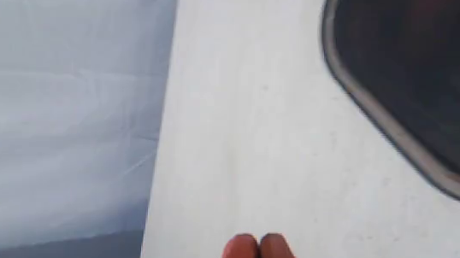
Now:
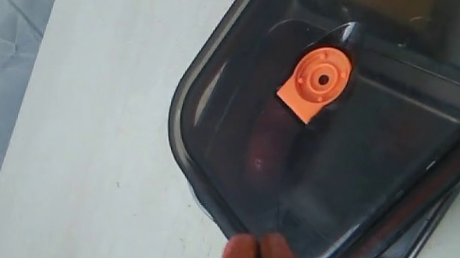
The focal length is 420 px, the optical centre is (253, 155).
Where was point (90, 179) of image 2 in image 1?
[241, 87]
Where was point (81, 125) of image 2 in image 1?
[229, 35]
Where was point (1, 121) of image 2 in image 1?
[162, 47]
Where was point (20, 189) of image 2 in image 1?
[183, 105]
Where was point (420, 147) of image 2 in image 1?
out of view
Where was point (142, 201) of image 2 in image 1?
[290, 100]
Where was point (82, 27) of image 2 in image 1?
out of view
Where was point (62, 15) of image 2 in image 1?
out of view
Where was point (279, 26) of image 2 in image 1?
out of view
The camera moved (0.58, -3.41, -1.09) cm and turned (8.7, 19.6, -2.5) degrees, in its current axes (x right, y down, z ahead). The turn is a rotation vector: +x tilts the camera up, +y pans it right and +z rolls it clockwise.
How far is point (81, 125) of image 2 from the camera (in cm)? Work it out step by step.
Match in image 1: (229, 35)
Lens distortion: small
Without the rotation = (229, 35) rotated by (-8.7, -19.6, 2.5) degrees = (83, 91)
Disparity in y = 91 - 125 = -34 px
Pixels from centre = 91 - 155 = -64 px
Depth = (focal length · move down - pixels from centre · move ahead) / disparity = (420 · (-3.41) - (-64) · (-1.09)) / (-34) = (-1432.2 - 69.76) / (-34) = -1501.96 / (-34) = 44.2 cm
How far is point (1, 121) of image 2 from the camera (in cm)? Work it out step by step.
Match in image 1: (162, 47)
Lens distortion: small
Without the rotation = (162, 47) rotated by (-8.7, -19.6, 2.5) degrees = (2, 95)
Disparity in y = 95 - 121 = -26 px
Pixels from centre = 95 - 155 = -60 px
Depth = (focal length · move down - pixels from centre · move ahead) / disparity = (420 · (-3.41) - (-60) · (-1.09)) / (-26) = (-1432.2 - 65.4) / (-26) = -1497.6 / (-26) = 57.6 cm
